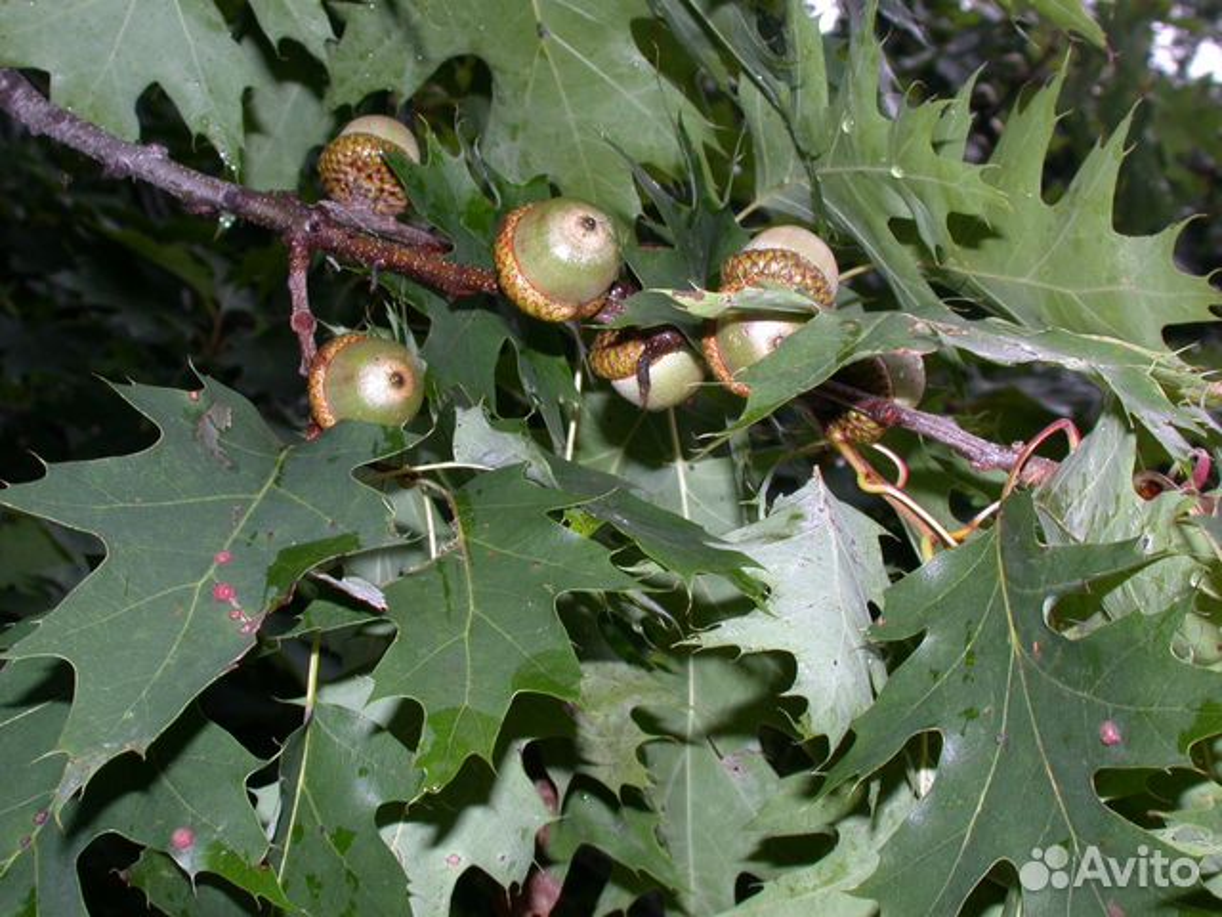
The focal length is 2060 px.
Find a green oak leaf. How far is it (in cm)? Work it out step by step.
Location: (990, 341)
Endpoints: (669, 295), (1215, 394)
Span in the image = sqrt((1215 - 669)^2 + (394 - 295)^2) = 555 px
True span: about 9.0 cm
Distance from the camera = focal length * true span / span in the image = 2060 * 9.0 / 555 = 33.4 cm
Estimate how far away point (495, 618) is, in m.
0.340
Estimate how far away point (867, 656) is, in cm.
36.3
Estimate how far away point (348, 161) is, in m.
0.397
